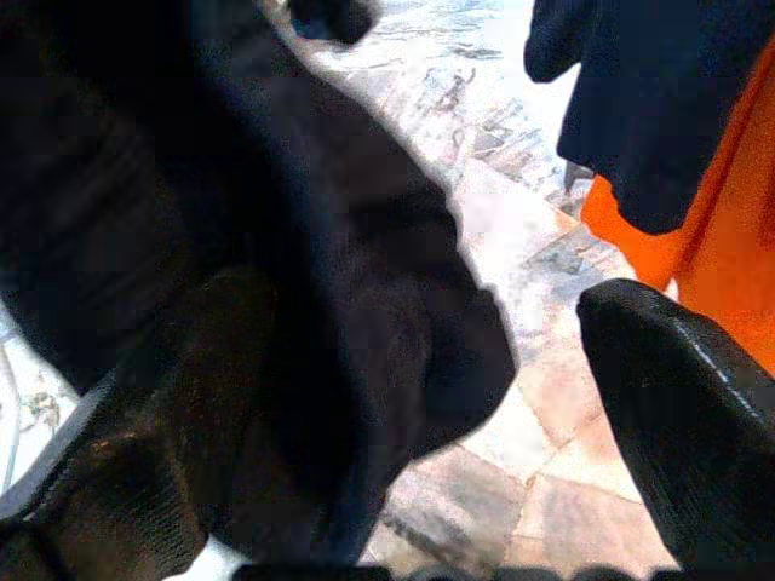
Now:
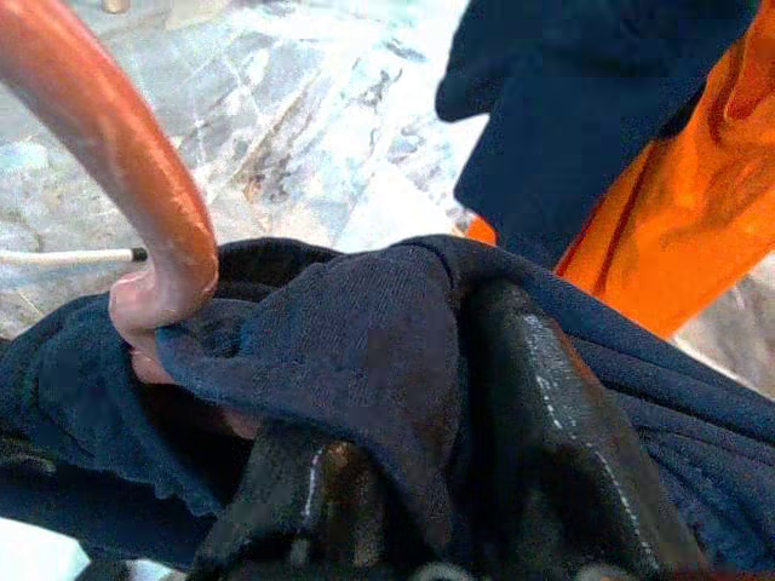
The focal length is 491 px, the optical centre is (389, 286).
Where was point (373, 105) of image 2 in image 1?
[451, 109]
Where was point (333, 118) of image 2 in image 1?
[413, 129]
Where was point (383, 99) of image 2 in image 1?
[460, 101]
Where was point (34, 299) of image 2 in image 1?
hidden
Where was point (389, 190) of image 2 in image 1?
[481, 186]
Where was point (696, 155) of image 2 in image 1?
out of view
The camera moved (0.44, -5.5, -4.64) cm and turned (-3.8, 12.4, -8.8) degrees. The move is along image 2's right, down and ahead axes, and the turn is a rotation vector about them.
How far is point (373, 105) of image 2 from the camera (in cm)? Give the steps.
In image 1: (451, 109)
Lens distortion: small
With the camera's turn undone = (451, 109) rotated by (3.8, -12.4, 8.8) degrees = (374, 77)
Disparity in y = 77 − 105 = -28 px
Pixels from centre = 77 − 286 = -209 px
Depth = (focal length × move down − pixels from centre × move ahead) ÷ disparity = (491 × (-5.5) − (-209) × (-4.64)) ÷ (-28) = (-2700.5 − 969.76) ÷ (-28) = -3670.26 ÷ (-28) = 131.1 cm
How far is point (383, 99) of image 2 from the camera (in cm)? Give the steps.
In image 1: (460, 101)
Lens distortion: small
With the camera's turn undone = (460, 101) rotated by (3.8, -12.4, 8.8) degrees = (384, 71)
Disparity in y = 71 − 99 = -28 px
Pixels from centre = 71 − 286 = -215 px
Depth = (focal length × move down − pixels from centre × move ahead) ÷ disparity = (491 × (-5.5) − (-215) × (-4.64)) ÷ (-28) = (-2700.5 − 997.6) ÷ (-28) = -3698.1 ÷ (-28) = 132.1 cm
